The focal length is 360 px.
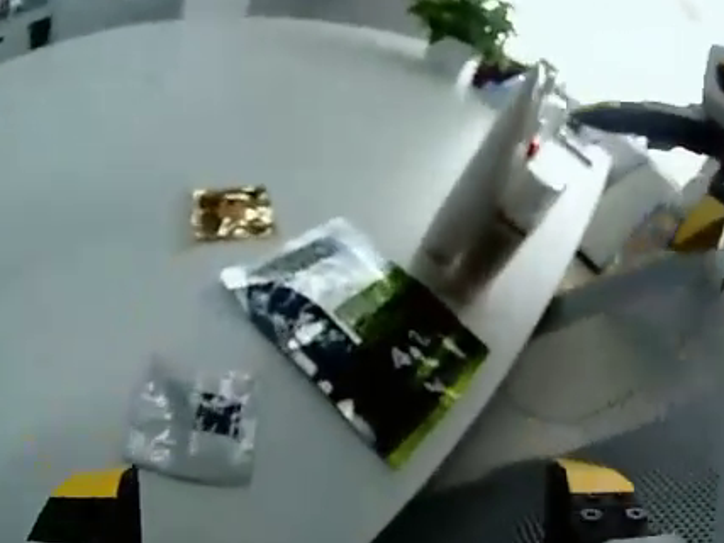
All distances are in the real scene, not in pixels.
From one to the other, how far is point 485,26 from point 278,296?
1.037 meters

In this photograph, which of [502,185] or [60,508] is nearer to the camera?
[60,508]

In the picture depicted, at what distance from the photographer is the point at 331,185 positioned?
1.072ft

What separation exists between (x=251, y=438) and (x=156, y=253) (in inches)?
5.51

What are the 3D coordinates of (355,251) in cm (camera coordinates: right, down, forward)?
(-0.5, -1.5, 27.2)

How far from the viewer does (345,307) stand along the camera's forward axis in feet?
0.757

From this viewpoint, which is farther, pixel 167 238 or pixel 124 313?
pixel 167 238

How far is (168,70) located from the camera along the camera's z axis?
0.448 meters

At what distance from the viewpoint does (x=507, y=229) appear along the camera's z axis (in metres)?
0.223

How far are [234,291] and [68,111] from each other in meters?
0.379

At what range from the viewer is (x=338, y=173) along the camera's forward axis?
0.345 meters

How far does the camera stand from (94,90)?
0.359m

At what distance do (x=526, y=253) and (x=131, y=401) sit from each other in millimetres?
378

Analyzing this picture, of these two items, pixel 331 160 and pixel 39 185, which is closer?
pixel 39 185

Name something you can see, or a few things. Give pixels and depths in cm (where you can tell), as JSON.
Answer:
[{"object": "small clear sachet", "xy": [194, 421]}, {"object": "dark green packet", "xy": [355, 336], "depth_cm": 21.8}, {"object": "bottle", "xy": [526, 201], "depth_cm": 20.9}, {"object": "potted plant", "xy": [465, 14]}, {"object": "white table", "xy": [43, 238], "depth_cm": 18.8}, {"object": "gold sachet", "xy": [231, 212], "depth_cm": 26.1}]

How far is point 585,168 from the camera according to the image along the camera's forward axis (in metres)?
0.849

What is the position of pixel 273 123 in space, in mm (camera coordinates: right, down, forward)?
(-98, -176, 388)

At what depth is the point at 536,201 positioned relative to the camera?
20.6 centimetres
